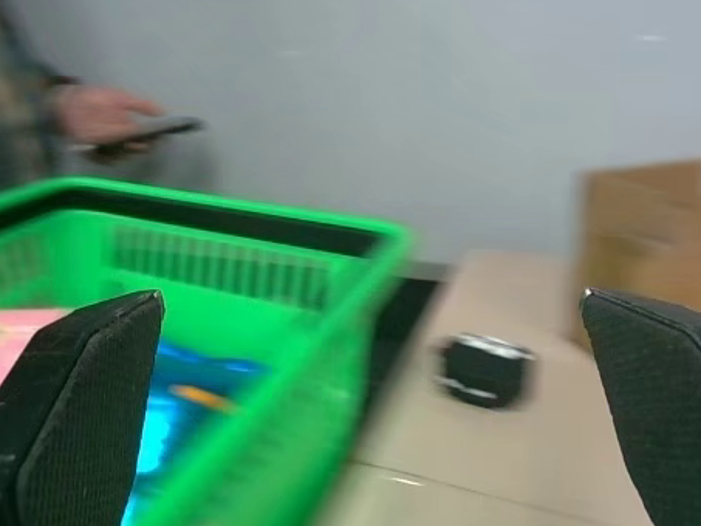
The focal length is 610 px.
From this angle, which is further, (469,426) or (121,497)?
(469,426)

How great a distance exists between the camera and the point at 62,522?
63 mm

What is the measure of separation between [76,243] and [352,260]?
0.717 ft

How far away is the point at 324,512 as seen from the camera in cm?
32.8

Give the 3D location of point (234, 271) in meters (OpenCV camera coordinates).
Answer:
(-0.075, 0.006, 0.393)

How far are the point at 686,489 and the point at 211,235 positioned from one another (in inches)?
13.64

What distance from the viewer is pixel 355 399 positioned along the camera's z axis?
36.5 cm

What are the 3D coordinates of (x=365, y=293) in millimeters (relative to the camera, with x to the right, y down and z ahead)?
(7, 15, 302)

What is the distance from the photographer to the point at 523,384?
1.321ft

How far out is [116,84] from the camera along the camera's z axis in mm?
853

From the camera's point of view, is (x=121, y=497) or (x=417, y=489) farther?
(x=417, y=489)

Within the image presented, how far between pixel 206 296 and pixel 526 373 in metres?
0.217

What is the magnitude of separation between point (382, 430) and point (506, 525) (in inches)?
3.95

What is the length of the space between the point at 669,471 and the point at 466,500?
27.6cm

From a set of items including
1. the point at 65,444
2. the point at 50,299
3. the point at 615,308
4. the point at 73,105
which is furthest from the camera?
the point at 73,105

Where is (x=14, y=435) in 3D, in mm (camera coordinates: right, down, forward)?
(-34, 17, 59)

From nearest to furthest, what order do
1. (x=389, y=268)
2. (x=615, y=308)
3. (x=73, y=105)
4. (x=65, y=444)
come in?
(x=65, y=444) < (x=615, y=308) < (x=389, y=268) < (x=73, y=105)

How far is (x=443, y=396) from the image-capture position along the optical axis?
42.3cm

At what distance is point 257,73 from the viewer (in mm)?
804

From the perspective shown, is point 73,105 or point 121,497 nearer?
point 121,497

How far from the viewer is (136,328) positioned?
87mm

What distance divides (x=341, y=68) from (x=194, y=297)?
47.3 cm

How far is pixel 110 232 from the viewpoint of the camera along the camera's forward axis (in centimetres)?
42.7
